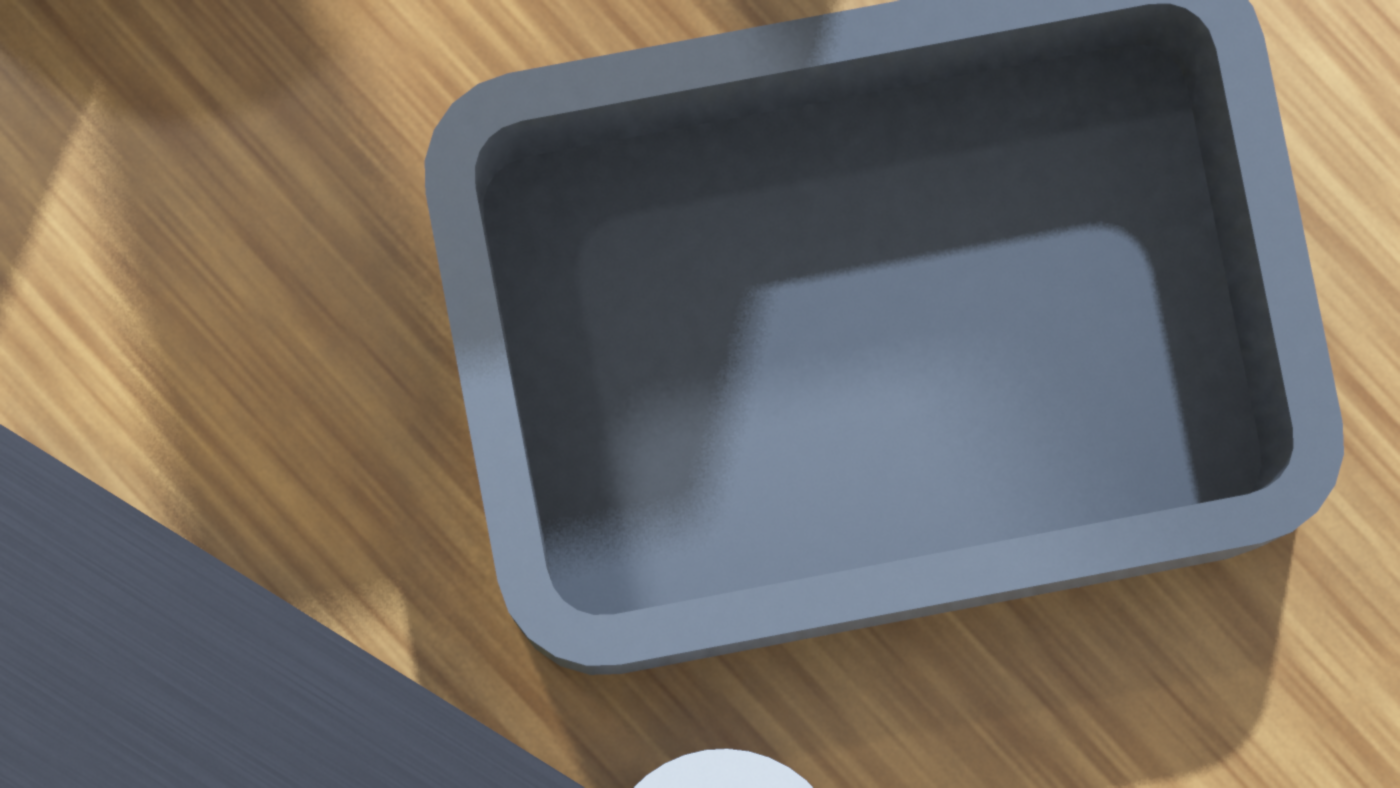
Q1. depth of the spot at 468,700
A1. About 68.9 centimetres

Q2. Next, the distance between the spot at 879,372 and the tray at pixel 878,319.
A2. About 0.8 centimetres

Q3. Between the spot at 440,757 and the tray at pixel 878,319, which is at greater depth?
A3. The tray at pixel 878,319

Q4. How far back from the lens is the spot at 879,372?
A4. About 69.2 centimetres

